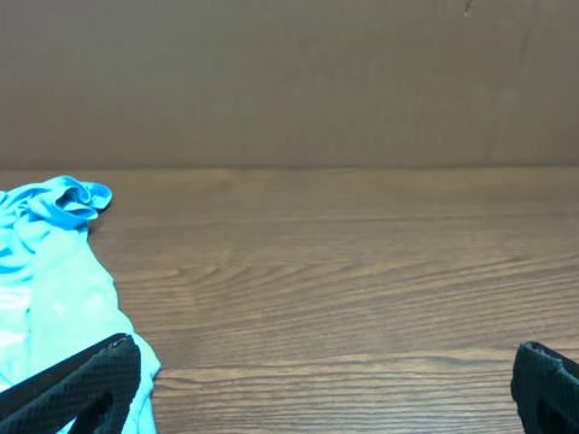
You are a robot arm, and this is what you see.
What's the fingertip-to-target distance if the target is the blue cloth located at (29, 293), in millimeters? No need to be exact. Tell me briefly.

Approximately 355 mm.

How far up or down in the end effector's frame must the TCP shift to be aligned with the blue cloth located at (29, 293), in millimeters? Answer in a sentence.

You'd move 134 mm down.

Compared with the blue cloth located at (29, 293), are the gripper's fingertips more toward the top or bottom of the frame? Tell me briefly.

The gripper's fingertips are closer to the bottom edge than the blue cloth located at (29, 293).

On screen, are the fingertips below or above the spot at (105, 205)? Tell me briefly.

The fingertips appear below the spot at (105, 205) in the photo.

